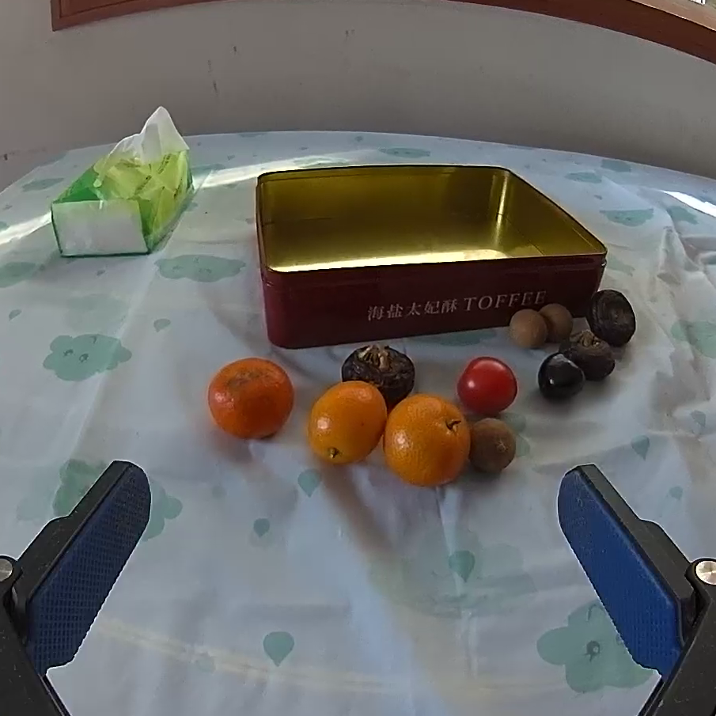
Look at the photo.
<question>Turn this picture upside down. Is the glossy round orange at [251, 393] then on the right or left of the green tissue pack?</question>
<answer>left</answer>
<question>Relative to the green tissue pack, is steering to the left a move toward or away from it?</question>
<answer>toward</answer>
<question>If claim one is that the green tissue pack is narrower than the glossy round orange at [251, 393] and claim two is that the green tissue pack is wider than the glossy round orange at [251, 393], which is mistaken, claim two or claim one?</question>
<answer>claim one</answer>
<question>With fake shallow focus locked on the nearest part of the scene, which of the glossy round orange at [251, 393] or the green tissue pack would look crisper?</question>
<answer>the glossy round orange</answer>
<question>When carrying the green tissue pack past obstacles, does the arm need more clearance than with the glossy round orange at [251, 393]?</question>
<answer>yes</answer>
